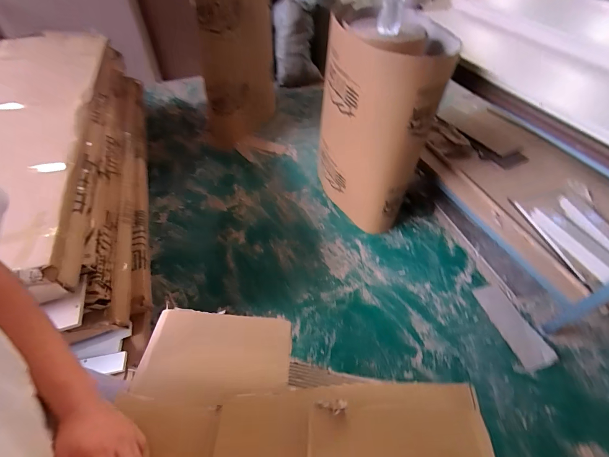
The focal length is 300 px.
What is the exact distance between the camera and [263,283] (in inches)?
63.39

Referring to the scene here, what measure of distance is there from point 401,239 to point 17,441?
1768 mm

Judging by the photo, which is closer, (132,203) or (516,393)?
(516,393)

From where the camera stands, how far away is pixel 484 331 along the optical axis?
4.807 ft

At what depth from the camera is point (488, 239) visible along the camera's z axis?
1.738 m

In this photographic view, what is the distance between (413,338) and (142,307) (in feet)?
3.982

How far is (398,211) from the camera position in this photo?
6.625 ft

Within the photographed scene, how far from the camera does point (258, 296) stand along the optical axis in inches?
61.57

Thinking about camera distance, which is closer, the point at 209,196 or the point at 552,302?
the point at 552,302

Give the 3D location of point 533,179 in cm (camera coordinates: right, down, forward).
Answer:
(146.2, -31.4, 189.4)

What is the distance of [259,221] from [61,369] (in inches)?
60.74

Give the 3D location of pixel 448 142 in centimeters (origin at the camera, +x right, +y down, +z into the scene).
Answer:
(99.7, -59.3, 204.8)

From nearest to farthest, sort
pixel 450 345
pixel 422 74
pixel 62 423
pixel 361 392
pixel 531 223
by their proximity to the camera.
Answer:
pixel 62 423, pixel 361 392, pixel 422 74, pixel 450 345, pixel 531 223

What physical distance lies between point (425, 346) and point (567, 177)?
1421mm

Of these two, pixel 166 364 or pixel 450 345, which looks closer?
pixel 166 364

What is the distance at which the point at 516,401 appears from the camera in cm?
126.2

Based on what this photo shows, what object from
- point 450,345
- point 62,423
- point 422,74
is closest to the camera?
point 62,423

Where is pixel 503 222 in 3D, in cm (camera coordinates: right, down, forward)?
(110.2, -3.3, 164.2)

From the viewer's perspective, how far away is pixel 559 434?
3.881 ft

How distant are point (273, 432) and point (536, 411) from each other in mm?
1375

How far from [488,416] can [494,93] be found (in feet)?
4.824

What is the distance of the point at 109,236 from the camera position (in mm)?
1229

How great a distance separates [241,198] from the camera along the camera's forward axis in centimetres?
204.8
